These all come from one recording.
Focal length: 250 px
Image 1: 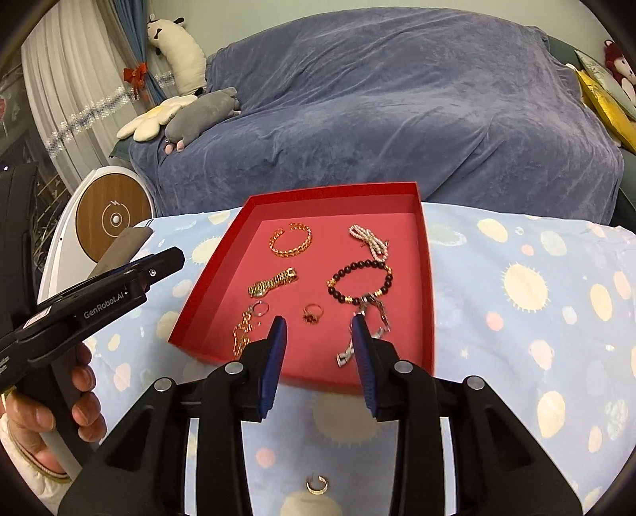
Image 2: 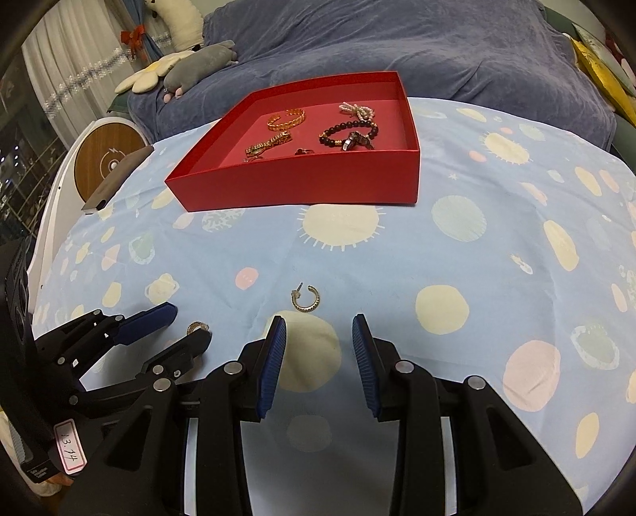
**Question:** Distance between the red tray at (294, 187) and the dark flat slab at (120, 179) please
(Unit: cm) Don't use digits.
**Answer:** Forty-nine centimetres.

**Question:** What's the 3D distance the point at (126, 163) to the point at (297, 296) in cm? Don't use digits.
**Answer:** Fifty-nine centimetres.

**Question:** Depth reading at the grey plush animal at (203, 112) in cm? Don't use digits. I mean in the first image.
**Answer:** Ninety-four centimetres.

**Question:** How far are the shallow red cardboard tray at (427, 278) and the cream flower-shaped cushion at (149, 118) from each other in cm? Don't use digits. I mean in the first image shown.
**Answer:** One hundred forty-seven centimetres.

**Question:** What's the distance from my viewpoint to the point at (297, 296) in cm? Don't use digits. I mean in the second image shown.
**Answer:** Sixteen centimetres.

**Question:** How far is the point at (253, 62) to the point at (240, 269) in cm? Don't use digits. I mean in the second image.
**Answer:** One hundred twelve centimetres.

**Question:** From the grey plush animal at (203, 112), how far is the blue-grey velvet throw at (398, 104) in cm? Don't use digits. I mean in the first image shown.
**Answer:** Eighty-nine centimetres.

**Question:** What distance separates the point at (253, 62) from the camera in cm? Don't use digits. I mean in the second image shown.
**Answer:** Eighty-two centimetres.

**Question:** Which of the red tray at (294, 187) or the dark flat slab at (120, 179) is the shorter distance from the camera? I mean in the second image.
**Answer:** The red tray.

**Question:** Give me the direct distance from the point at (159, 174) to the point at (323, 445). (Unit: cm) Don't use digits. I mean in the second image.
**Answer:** Forty-four centimetres.

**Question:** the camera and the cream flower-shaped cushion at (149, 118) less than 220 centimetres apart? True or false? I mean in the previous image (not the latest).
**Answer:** True.

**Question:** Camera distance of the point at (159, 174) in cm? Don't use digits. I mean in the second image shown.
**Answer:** Thirty-four centimetres.

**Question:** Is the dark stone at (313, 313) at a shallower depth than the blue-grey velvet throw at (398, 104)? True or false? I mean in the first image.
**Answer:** True.

